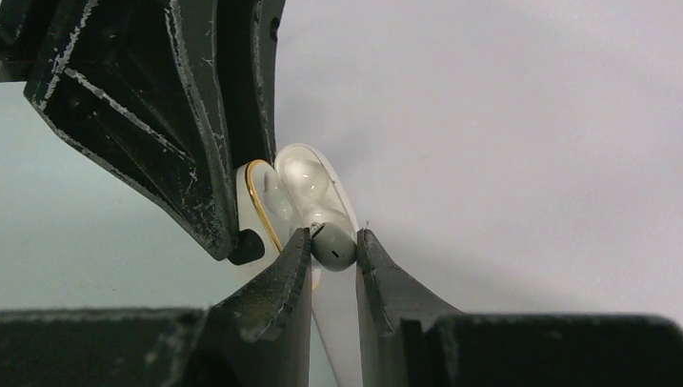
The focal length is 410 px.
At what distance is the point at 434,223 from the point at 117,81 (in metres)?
0.468

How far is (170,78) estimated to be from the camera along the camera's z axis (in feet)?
0.405

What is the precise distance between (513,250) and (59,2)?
49.5 cm

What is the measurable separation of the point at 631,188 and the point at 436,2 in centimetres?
31.9

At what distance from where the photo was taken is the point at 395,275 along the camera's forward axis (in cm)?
9.8

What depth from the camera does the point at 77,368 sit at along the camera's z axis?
0.032 meters

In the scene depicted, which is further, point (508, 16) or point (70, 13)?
point (508, 16)

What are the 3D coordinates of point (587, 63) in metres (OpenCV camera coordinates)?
(0.272, -0.144, 0.451)

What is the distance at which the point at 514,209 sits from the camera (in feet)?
1.624

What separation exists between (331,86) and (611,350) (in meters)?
0.610

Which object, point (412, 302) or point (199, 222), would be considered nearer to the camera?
point (412, 302)

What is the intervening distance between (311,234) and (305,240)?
0.069 ft

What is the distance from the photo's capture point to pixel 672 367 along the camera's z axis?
3.2 cm

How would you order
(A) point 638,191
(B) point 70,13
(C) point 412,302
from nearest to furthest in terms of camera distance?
(C) point 412,302 → (B) point 70,13 → (A) point 638,191

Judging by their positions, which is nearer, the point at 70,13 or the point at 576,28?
the point at 70,13

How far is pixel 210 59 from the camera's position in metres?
0.127

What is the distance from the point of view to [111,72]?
0.416 ft

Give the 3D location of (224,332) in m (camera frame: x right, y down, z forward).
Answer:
(-0.011, 0.013, 0.039)

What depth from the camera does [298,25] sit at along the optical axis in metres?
0.644

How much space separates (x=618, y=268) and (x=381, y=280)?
45.9 centimetres

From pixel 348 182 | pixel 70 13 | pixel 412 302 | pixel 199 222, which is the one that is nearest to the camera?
pixel 412 302

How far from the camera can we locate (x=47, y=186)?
41.0cm

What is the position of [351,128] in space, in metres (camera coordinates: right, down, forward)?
(0.014, -0.096, 0.604)
